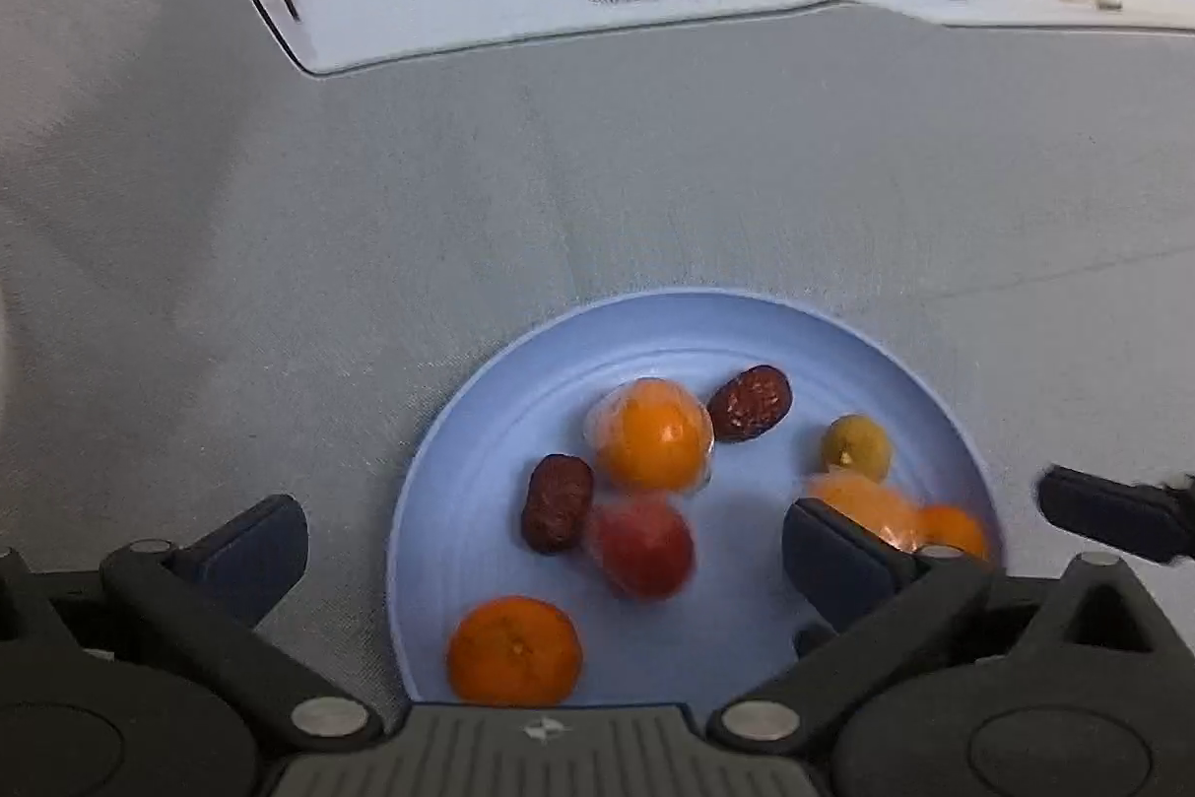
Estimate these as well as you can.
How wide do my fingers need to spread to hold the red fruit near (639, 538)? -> Somewhere near 2.9 centimeters.
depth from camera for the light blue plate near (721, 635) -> Roughly 20.9 centimeters from the viewpoint.
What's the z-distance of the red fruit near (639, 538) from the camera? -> Roughly 20.0 centimeters from the viewpoint.
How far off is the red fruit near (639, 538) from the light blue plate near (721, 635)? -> Around 4.7 centimeters, point to point.
